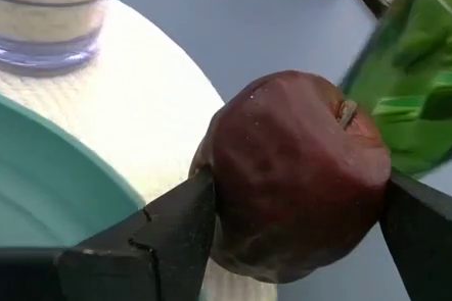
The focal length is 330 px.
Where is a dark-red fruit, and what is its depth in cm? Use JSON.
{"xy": [298, 188], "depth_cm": 9.2}
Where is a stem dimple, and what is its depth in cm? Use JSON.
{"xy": [349, 112], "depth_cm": 10.3}
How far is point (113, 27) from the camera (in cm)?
19.6
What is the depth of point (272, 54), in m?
0.260
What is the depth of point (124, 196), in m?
0.101
